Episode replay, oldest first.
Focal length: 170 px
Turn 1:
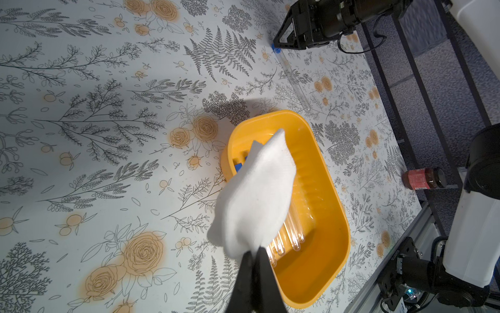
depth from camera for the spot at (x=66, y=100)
~7.9 in

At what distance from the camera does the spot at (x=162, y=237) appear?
~8.6 in

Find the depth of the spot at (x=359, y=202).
~16.8 in

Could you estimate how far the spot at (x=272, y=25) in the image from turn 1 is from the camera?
~16.1 in

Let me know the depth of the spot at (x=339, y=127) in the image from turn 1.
~17.7 in

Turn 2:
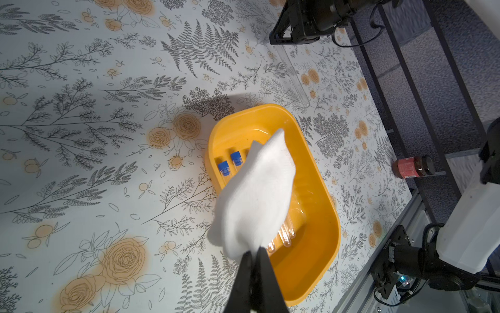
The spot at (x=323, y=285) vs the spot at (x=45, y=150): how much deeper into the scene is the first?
~5.6 in

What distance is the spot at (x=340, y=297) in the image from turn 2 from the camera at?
~13.3 in

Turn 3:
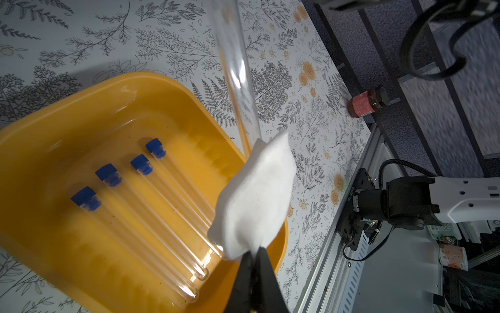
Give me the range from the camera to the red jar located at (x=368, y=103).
~18.1 in

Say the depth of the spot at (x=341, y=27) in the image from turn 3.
~20.2 in

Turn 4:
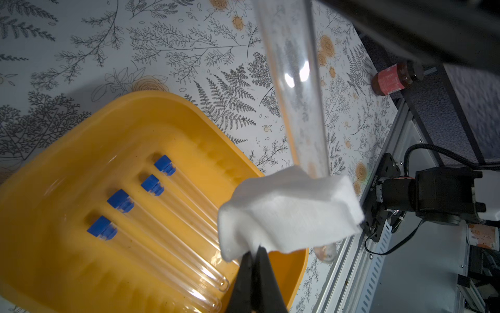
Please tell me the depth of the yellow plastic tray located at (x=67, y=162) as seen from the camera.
~5.0 in

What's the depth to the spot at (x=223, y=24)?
~10.4 in

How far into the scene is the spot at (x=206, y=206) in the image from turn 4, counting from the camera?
~8.5 in

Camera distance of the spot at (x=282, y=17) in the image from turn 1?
~17.1 in

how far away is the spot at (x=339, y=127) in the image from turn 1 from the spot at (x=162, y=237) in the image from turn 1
~17.2 in

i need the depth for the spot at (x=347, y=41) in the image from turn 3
~20.7 in

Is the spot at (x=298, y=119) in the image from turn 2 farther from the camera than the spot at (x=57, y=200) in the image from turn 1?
yep

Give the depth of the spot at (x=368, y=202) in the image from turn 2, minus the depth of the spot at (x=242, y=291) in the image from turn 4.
15.3 in

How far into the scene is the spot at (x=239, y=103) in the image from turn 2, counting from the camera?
~12.7 in

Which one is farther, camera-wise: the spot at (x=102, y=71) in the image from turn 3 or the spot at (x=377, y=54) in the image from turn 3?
the spot at (x=377, y=54) in the image from turn 3

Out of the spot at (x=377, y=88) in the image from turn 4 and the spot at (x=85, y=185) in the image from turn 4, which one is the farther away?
the spot at (x=377, y=88) in the image from turn 4

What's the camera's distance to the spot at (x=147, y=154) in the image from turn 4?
~7.6 in

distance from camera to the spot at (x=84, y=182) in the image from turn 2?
~7.6 in

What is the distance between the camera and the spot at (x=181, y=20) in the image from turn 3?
~10.6 in

